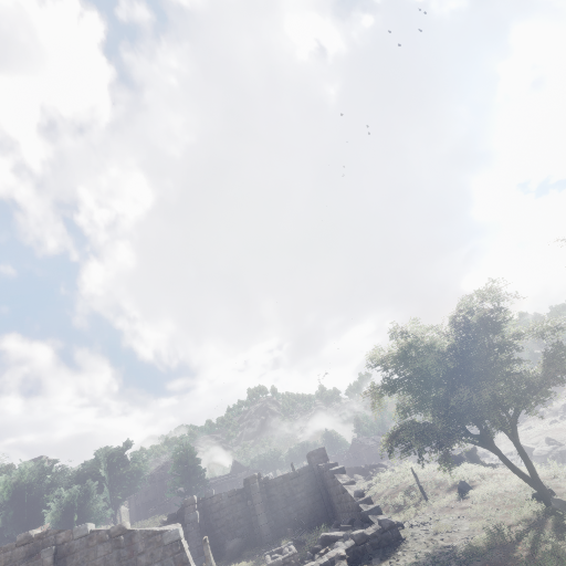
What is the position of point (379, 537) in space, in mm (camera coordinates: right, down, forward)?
(4298, 11441, 15326)

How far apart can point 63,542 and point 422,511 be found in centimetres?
1816

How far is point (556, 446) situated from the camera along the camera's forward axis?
44.1m

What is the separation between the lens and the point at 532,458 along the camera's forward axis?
146 ft

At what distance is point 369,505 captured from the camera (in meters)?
17.6

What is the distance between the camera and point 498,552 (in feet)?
39.0

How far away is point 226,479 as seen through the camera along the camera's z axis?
62948 mm

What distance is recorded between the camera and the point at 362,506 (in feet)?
57.4

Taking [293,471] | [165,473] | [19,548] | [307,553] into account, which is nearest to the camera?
[19,548]

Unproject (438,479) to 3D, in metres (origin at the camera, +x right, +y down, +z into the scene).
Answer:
(10.48, 13.43, 23.42)

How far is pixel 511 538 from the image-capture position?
12388 millimetres

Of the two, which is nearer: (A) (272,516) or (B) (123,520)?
(A) (272,516)

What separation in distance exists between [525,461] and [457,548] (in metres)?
4.63

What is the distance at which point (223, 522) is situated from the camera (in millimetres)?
22865

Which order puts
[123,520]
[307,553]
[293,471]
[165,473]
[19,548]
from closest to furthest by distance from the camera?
1. [19,548]
2. [307,553]
3. [293,471]
4. [165,473]
5. [123,520]

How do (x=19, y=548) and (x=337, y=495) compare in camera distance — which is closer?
(x=19, y=548)

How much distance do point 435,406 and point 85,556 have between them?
52.5 feet

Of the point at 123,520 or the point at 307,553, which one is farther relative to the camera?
the point at 123,520

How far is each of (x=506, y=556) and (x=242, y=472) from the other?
62143 millimetres

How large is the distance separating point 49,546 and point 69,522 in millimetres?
30095

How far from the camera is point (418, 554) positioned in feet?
45.9

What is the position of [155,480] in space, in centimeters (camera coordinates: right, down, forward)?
(-2541, 3988, 6914)

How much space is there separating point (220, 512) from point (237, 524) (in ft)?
4.39
